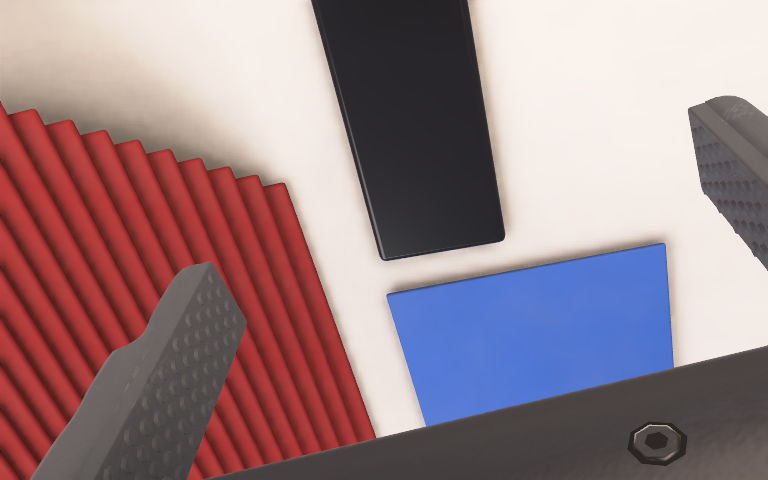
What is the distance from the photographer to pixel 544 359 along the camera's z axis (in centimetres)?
39.1

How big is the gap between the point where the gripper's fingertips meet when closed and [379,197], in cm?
18.9

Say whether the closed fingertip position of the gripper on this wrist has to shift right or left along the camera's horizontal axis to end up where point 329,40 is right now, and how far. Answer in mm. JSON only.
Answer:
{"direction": "left", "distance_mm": 38}

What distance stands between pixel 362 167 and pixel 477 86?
6.8 cm

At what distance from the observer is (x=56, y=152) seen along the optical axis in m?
0.30

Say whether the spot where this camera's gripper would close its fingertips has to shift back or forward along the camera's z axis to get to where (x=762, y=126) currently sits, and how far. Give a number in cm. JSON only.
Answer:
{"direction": "back", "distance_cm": 3.5}

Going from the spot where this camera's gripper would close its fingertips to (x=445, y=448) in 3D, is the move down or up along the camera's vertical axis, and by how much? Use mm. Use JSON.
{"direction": "down", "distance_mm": 23}

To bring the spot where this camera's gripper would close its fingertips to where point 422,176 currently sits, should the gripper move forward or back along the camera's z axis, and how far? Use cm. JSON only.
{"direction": "forward", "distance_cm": 18.1}

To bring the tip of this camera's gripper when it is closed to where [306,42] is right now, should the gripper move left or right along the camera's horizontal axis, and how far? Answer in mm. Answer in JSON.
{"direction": "left", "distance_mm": 50}

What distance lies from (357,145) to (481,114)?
0.06m

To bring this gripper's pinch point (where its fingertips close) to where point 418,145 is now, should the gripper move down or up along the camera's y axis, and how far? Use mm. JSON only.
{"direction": "up", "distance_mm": 43}

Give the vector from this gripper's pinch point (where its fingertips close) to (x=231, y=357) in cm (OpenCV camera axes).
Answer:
(-4.9, 3.1, 0.3)

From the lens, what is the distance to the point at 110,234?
0.33 m

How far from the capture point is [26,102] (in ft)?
1.10

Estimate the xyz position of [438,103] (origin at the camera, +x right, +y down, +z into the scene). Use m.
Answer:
(0.026, -0.064, 0.317)

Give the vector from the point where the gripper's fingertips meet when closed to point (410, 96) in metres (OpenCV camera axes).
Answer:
(-0.001, -0.064, 0.161)

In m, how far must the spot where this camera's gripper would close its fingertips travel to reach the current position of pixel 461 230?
0.20

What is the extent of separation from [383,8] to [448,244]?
0.12 meters

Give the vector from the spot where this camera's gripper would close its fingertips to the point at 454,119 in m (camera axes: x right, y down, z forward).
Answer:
(0.020, -0.054, 0.165)

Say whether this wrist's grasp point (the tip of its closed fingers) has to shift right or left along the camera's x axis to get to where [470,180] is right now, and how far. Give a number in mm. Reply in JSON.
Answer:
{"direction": "right", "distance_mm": 29}
